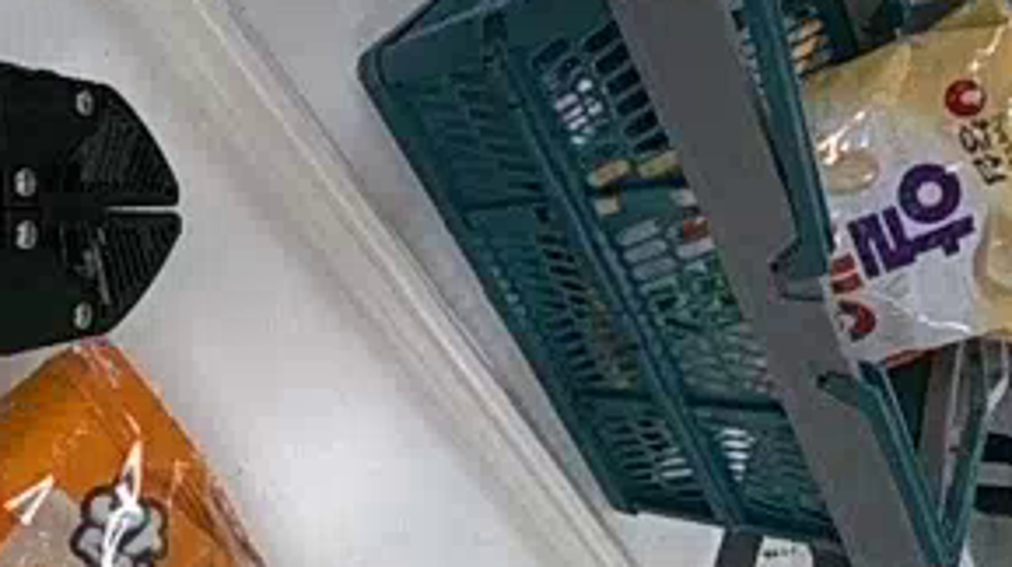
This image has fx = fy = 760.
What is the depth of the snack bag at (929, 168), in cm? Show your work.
Real span ≈ 14.6 cm
Opposite edges: (900, 40), (969, 337)
Span in pixels = sqrt((969 - 900)^2 + (337 - 40)^2) = 305 px
Depth = focal length * real span / span in pixels = 760 * 14.6 / 305 = 36.4 cm
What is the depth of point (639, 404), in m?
0.361
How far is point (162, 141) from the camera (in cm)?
26.2
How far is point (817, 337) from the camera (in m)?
0.276
